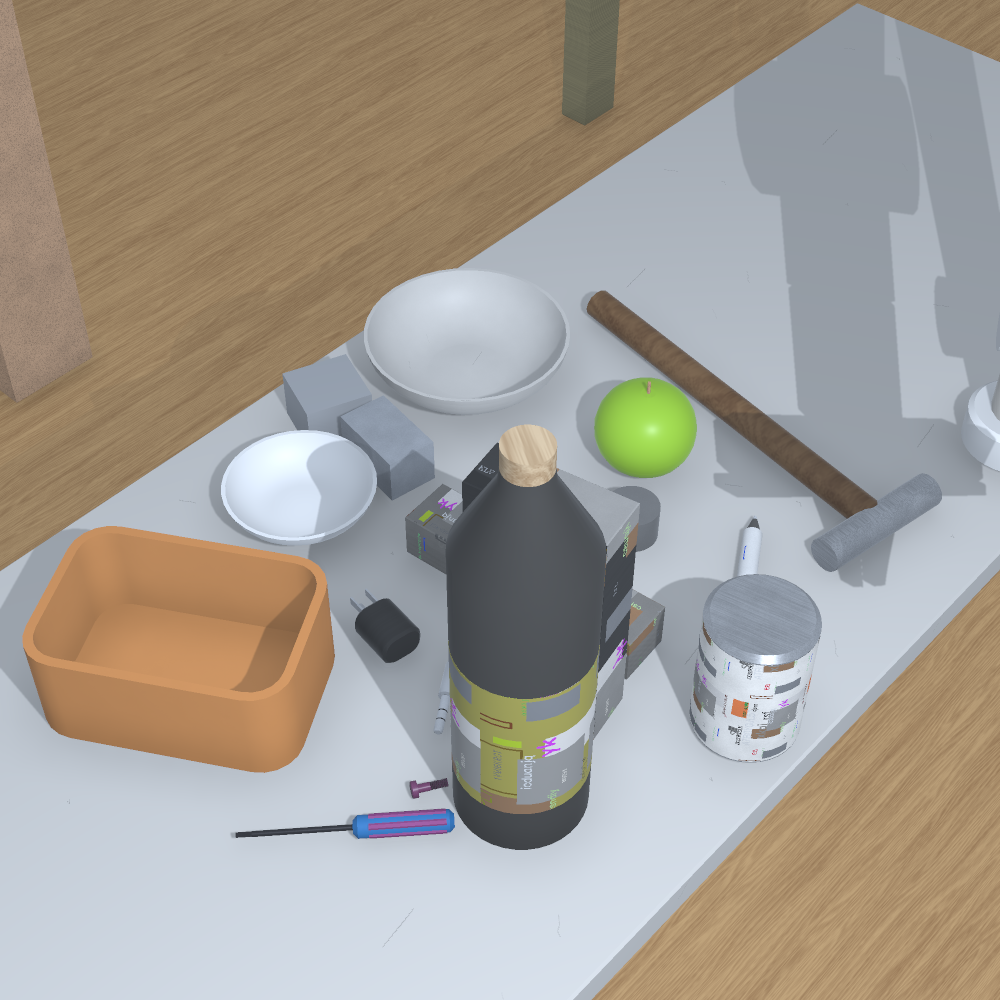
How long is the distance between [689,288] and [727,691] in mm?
496

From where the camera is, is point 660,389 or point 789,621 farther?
point 660,389

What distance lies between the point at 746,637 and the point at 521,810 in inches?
6.85

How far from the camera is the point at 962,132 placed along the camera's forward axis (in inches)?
63.38

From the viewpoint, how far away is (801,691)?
3.467ft

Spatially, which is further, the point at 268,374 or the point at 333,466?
the point at 268,374

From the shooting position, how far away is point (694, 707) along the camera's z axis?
109.7 centimetres

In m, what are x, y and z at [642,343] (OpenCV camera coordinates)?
(0.116, -0.127, 1.360)

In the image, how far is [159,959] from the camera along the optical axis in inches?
39.25

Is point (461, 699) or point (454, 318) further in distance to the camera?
point (454, 318)

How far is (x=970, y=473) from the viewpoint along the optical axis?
128.5cm

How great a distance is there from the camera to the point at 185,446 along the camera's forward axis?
2.555m

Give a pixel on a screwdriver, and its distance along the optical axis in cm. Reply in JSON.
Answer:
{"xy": [379, 825], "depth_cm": 104.5}

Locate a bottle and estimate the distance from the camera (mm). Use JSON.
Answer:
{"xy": [523, 648], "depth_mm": 907}

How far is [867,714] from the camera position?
220.4 cm

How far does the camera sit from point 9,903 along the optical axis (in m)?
1.023

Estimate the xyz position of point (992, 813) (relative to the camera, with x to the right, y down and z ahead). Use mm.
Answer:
(618, 393, 2097)

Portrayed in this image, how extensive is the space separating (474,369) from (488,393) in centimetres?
3.1

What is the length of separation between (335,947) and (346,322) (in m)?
1.852
